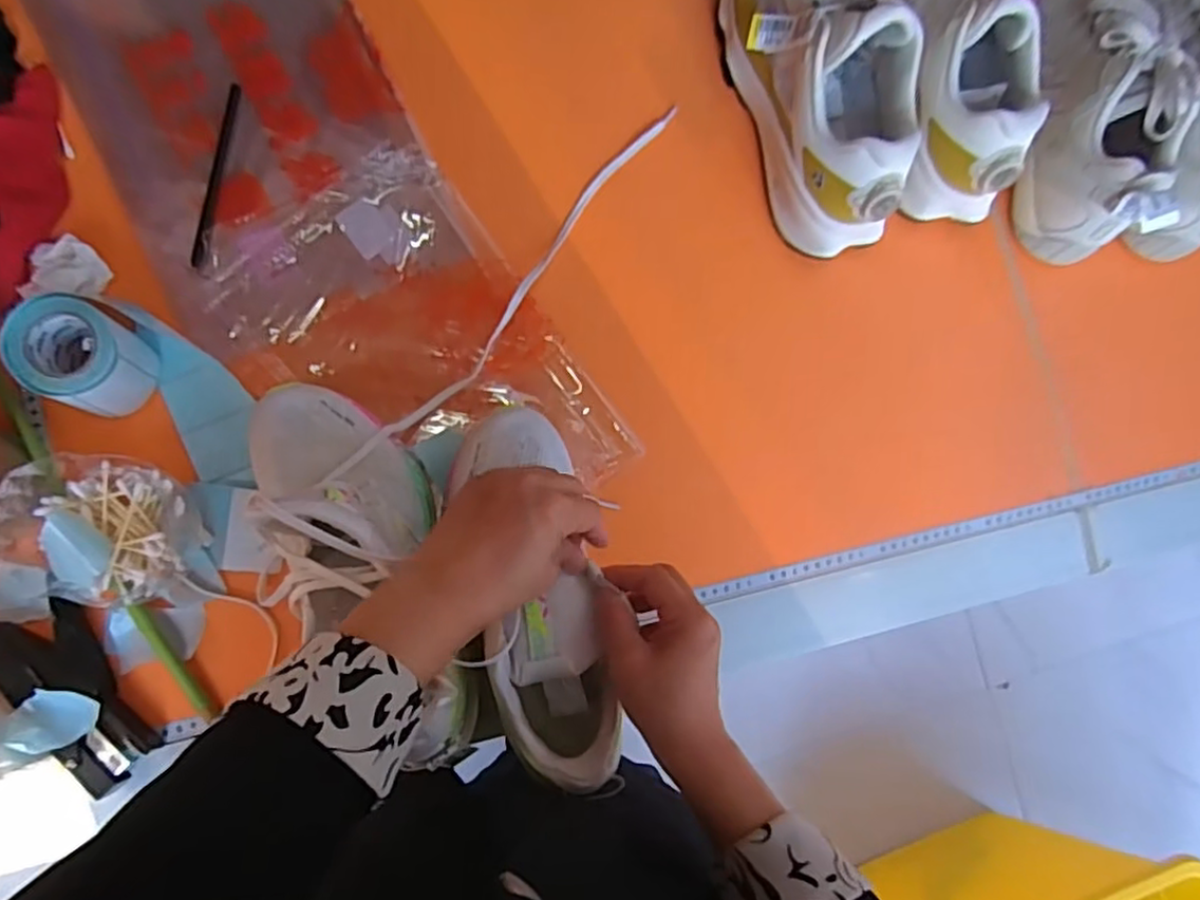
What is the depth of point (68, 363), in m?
0.450
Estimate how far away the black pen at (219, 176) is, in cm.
52.9
